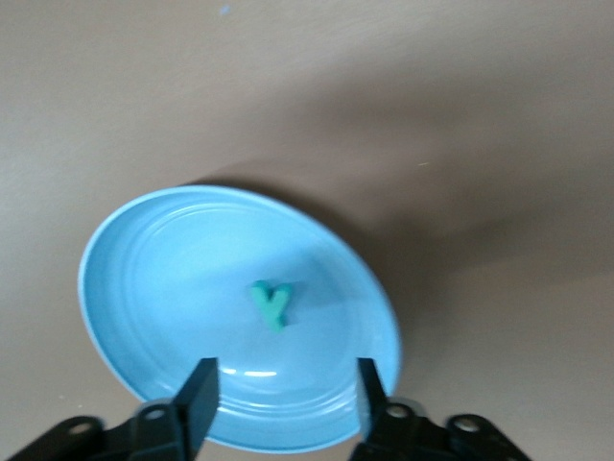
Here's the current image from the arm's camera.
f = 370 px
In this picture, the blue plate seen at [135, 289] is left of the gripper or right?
left
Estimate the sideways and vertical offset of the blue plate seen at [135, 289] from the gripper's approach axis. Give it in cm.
You'd move 10.2 centimeters left and 2.1 centimeters up.
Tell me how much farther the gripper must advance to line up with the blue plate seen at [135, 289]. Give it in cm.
That'd be 7.5 centimeters.
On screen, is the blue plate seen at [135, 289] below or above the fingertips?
In the camera image, the blue plate seen at [135, 289] is above the fingertips.
